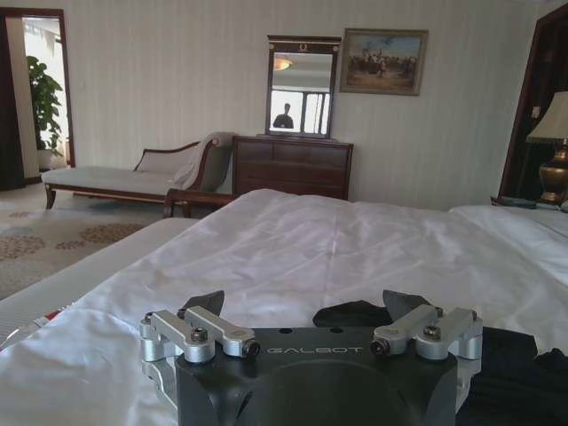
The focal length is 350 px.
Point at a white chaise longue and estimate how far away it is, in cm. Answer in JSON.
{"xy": [134, 173], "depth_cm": 379.3}
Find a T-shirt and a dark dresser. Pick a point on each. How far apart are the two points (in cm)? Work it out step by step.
T-shirt: pixel (515, 374), depth ~ 51.3 cm
Dark dresser: pixel (292, 165), depth ~ 336.4 cm
Offset across the image ~ 78.2 cm
Depth offset = 336.4 - 51.3 = 285.1 cm
Straight-line distance = sqrt(offset across the image**2 + depth offset**2) = sqrt(78.2**2 + 285.1**2) = 295.6 cm
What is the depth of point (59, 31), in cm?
395.3
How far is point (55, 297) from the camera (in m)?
1.031
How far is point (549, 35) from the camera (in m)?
3.047
